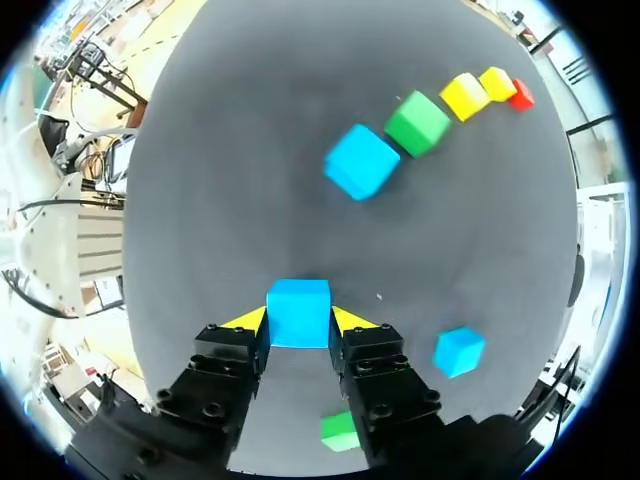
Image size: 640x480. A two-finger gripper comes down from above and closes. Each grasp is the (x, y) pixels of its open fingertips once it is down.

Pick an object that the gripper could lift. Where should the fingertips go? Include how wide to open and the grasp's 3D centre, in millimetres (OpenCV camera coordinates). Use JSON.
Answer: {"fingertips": [[324, 142], [390, 196]], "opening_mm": 54, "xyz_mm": [32, -40, 124]}

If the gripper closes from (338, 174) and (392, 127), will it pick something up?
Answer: No

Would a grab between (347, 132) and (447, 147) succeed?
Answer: No

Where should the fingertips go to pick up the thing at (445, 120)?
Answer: [[383, 104], [440, 156]]

